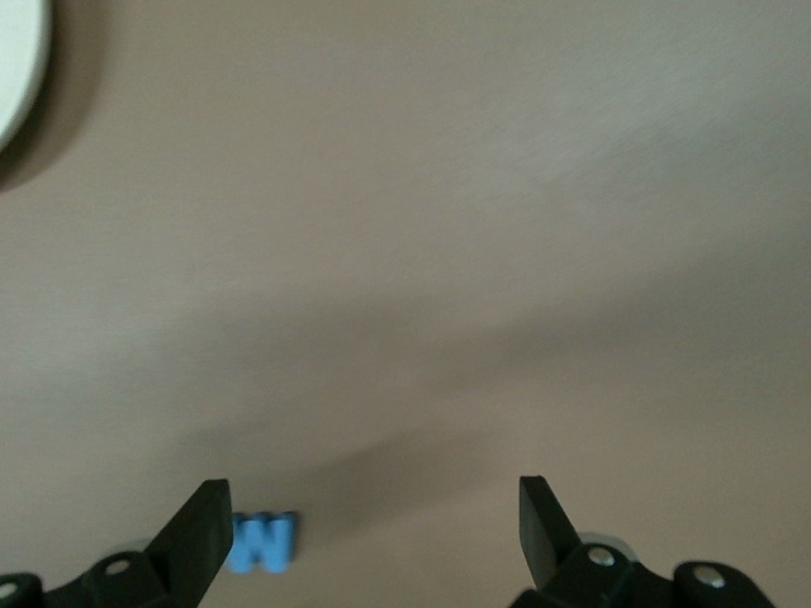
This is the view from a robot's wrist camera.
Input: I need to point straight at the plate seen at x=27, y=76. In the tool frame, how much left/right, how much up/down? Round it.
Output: Go 17 cm left and 16 cm up.
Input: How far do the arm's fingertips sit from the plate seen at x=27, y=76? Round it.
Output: The gap is 25 cm.
